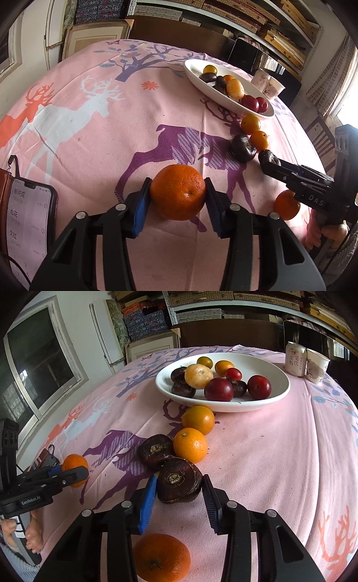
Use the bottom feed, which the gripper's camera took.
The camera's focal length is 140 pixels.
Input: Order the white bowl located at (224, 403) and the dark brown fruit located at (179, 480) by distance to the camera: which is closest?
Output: dark brown fruit
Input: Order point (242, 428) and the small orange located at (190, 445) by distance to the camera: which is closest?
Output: small orange located at (190, 445)
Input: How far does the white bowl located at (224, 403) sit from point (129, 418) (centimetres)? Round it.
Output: 17
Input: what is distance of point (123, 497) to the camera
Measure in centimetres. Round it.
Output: 14
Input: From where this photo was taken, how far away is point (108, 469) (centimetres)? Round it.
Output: 17
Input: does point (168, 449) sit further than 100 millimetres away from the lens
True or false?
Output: True.
